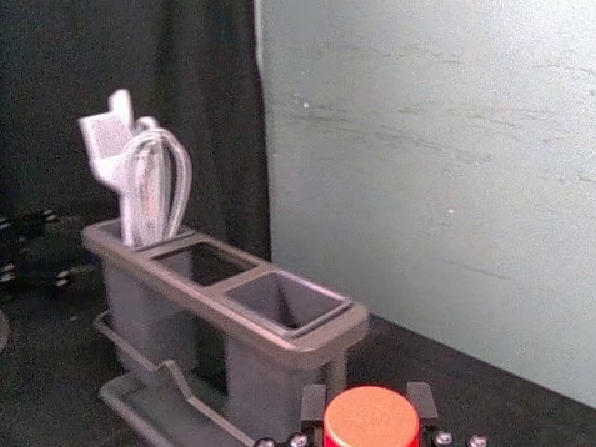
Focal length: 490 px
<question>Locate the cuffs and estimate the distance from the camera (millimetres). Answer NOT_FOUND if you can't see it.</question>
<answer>NOT_FOUND</answer>
<question>Tell me if point <432, 91> is beyond 1000 mm from the camera.</question>
<answer>No</answer>
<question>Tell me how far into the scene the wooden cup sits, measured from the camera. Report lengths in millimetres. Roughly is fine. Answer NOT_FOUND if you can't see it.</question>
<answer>NOT_FOUND</answer>
<question>Point to the cap, then give the depth in millimetres. Answer NOT_FOUND if you can't see it.</question>
<answer><371, 442>, 125 mm</answer>
